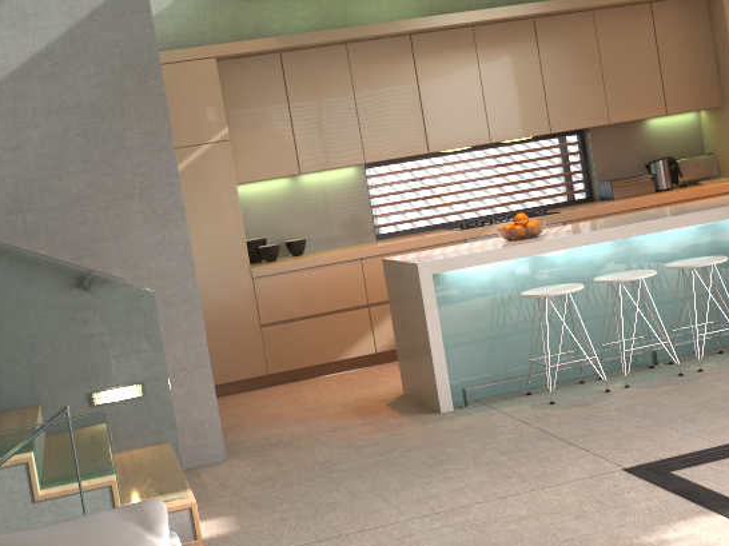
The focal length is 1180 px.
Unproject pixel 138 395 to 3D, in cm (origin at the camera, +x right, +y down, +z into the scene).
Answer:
(-100, 54, 525)

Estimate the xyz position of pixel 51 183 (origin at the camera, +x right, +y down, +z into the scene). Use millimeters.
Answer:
(-1703, -488, 6392)

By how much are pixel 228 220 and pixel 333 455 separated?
2.79 m

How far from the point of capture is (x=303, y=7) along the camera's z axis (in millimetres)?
9366

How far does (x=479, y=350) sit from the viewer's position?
7.22m

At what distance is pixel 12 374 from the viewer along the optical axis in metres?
5.11

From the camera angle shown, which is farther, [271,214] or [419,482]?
[271,214]

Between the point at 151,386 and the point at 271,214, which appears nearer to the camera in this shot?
the point at 151,386

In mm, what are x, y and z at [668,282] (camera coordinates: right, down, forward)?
(1927, 57, 7510)

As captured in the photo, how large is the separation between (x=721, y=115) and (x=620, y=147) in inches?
34.5

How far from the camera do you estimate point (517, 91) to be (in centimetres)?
943

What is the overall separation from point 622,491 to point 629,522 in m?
0.40

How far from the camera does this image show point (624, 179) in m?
9.86

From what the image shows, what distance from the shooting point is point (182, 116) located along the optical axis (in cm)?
856

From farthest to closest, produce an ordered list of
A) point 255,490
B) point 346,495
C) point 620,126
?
point 620,126
point 255,490
point 346,495

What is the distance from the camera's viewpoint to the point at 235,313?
28.6ft

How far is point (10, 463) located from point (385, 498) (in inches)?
103

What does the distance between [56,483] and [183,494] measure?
2256 mm

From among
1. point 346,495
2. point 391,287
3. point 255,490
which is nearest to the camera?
point 346,495

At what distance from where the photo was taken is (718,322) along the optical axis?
24.0 ft

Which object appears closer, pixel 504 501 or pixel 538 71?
pixel 504 501

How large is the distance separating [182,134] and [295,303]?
151 cm

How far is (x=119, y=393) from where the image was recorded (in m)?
5.23
